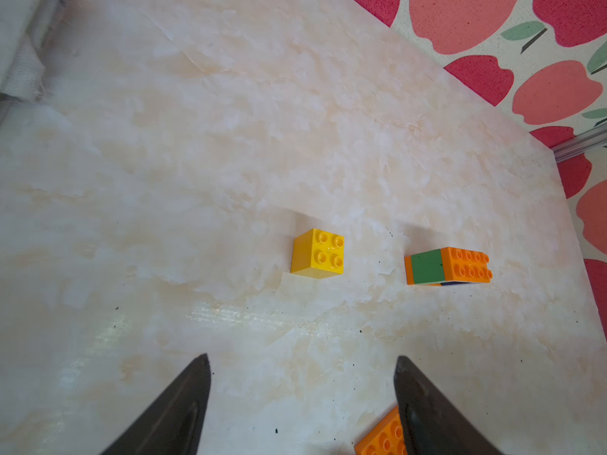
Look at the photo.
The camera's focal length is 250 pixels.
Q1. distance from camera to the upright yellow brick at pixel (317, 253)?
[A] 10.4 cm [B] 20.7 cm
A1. [B] 20.7 cm

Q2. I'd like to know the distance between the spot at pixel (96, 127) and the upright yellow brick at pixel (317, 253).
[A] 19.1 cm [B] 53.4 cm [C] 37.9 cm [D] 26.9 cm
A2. [A] 19.1 cm

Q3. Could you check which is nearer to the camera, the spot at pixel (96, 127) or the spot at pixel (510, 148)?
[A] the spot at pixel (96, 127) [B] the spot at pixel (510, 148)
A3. [A] the spot at pixel (96, 127)

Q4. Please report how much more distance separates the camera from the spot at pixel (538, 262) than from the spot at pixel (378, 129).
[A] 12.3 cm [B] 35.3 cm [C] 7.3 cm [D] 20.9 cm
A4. [A] 12.3 cm

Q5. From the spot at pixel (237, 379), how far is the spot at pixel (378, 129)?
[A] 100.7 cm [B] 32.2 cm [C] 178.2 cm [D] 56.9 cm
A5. [B] 32.2 cm

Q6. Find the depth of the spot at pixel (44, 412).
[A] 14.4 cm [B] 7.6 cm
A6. [A] 14.4 cm

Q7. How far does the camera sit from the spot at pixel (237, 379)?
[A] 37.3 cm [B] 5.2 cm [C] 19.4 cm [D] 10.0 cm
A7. [C] 19.4 cm

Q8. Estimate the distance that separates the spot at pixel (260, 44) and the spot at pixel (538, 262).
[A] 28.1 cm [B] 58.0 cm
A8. [B] 58.0 cm

